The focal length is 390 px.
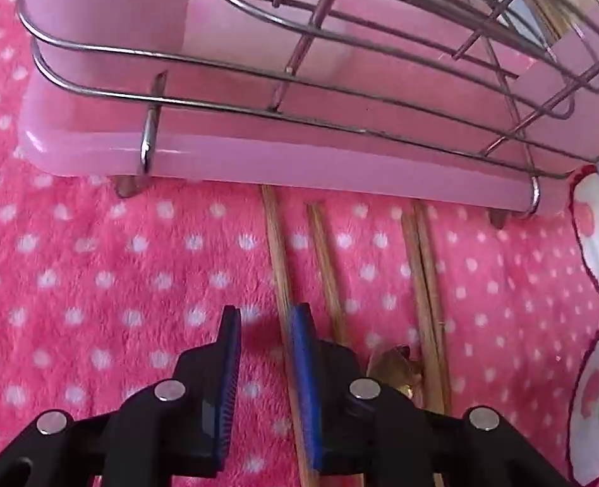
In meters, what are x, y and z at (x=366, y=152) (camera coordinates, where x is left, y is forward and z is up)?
(-0.025, 0.136, 0.033)

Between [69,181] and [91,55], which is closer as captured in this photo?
[91,55]

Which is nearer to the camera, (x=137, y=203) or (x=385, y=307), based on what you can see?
(x=137, y=203)

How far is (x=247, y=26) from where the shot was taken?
0.136 m

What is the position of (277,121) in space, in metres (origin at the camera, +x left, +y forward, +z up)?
(0.007, 0.126, 0.041)

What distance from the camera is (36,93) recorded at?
0.103 m

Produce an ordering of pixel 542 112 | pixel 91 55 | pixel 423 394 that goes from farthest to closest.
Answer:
pixel 423 394
pixel 542 112
pixel 91 55

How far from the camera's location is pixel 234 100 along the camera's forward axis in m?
0.122

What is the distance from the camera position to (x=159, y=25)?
9.1 centimetres

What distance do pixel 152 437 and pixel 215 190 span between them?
0.343 feet

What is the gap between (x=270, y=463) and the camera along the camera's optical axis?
0.124m

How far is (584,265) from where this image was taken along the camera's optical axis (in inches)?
8.91

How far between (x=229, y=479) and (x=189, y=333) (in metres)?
0.055

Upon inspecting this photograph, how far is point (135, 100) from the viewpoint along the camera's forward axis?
0.343 ft

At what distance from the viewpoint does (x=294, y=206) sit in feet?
0.526

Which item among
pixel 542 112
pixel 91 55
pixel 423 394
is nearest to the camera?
pixel 91 55

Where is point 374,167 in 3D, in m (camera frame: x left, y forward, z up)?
(-0.028, 0.140, 0.027)

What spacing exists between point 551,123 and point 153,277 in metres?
0.184

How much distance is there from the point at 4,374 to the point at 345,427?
0.112m

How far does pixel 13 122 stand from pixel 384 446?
0.173 m

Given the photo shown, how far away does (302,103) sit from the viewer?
129 millimetres

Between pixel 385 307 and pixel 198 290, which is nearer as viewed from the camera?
pixel 198 290

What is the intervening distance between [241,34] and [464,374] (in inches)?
6.84
